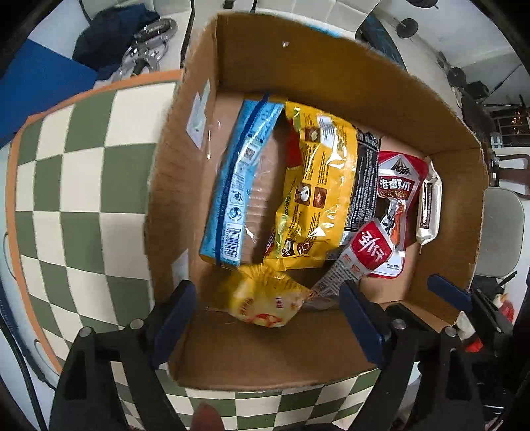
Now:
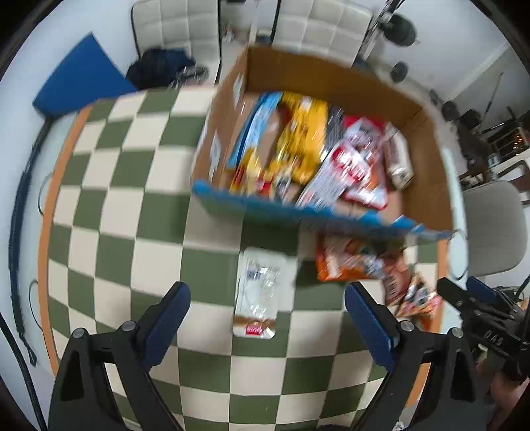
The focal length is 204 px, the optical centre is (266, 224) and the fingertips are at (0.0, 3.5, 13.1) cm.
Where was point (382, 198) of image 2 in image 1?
[398, 266]
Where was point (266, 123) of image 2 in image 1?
[256, 167]
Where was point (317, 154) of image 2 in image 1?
[335, 238]
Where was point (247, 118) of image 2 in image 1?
[223, 159]
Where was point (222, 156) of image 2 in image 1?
[190, 248]
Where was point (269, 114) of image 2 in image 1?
[260, 152]
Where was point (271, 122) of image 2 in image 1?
[263, 158]
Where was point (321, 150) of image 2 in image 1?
[342, 229]
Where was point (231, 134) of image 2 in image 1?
[199, 196]
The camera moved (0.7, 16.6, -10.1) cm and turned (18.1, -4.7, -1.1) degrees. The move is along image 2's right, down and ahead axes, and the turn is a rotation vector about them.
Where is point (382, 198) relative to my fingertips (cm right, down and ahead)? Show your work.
Same point in image 1: (398, 266)
Lens distortion: too large to triangulate
Estimated depth ≈ 28.6 cm
Right of the camera ≈ 18.5 cm
Down from the camera ≈ -4.2 cm
Offset = (right, down, depth) - fingertips = (18.5, -4.2, 28.6) - (0.0, 3.5, 13.1) = (18.5, -7.7, 15.5) cm
If I closed now, would that point be between the fingertips? no
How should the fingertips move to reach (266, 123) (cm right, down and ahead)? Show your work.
Same point in image 1: (256, 167)
Lens distortion: too large to triangulate
Estimated depth ≈ 28.1 cm
Right of the camera ≈ 0.0 cm
Down from the camera ≈ -15.2 cm
Offset = (right, down, depth) - fingertips = (0.0, -15.2, 28.1) - (0.0, 3.5, 13.1) = (0.0, -18.7, 15.0) cm
If I closed now, would that point be between the fingertips? no
